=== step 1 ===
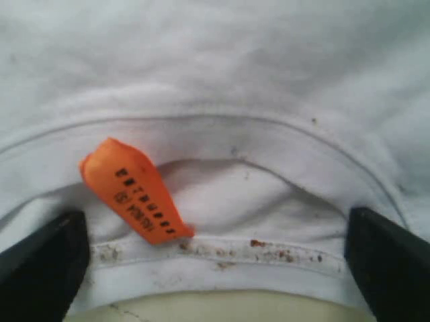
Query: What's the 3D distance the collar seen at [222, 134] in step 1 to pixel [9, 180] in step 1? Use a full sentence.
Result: Measured in 3D, the distance from the collar seen at [222, 134] in step 1 to pixel [9, 180] in step 1 is 0.068 meters.
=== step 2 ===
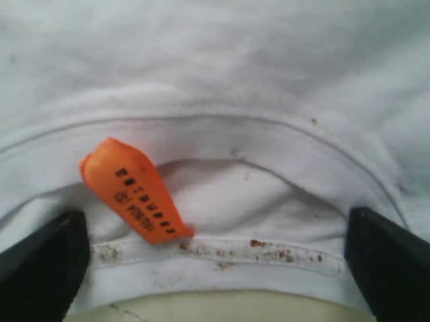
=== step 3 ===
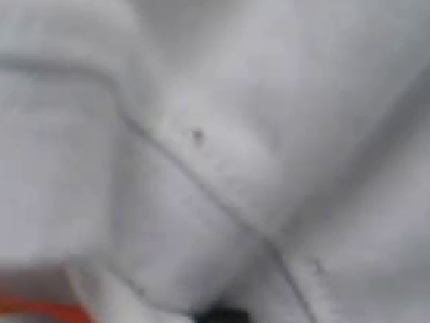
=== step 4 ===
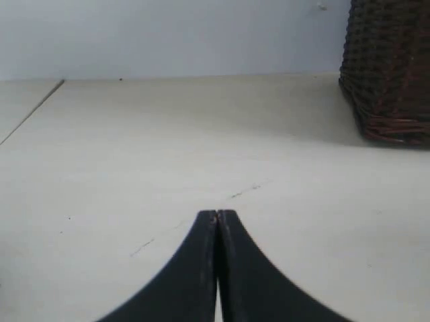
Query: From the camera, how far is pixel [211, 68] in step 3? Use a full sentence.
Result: Pixel [211, 68] in step 3 is at a depth of 0.102 meters.
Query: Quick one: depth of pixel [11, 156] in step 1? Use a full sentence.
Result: Pixel [11, 156] in step 1 appears at a camera distance of 0.103 meters.
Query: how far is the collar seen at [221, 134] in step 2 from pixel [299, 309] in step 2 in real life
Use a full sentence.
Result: Measured in 3D, the distance from pixel [299, 309] in step 2 to the collar seen at [221, 134] in step 2 is 0.083 meters.
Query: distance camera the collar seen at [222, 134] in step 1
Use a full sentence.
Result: The collar seen at [222, 134] in step 1 sits 0.104 meters from the camera.
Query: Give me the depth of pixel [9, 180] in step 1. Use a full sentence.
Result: As far as I can tell, pixel [9, 180] in step 1 is 0.105 meters from the camera.
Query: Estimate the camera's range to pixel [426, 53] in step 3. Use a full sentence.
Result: Pixel [426, 53] in step 3 sits 0.101 meters from the camera.
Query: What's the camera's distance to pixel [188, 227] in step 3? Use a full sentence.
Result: The camera is separated from pixel [188, 227] in step 3 by 0.107 meters.
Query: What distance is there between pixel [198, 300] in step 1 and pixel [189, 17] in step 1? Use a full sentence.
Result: A string stretched from pixel [198, 300] in step 1 to pixel [189, 17] in step 1 would measure 0.106 meters.
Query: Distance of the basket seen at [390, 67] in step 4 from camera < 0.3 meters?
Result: no
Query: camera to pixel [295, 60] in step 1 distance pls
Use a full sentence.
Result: The range from the camera to pixel [295, 60] in step 1 is 0.096 meters.
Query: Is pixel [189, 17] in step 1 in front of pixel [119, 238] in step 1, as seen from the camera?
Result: yes
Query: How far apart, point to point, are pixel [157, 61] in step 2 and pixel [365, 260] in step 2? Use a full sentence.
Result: The vector from pixel [157, 61] in step 2 to pixel [365, 260] in step 2 has a length of 0.090 meters.
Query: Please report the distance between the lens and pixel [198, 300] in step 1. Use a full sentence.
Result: Pixel [198, 300] in step 1 lies at roughly 0.133 meters from the camera.
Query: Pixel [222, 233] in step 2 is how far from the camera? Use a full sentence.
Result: Measured from the camera, pixel [222, 233] in step 2 is 0.118 meters away.
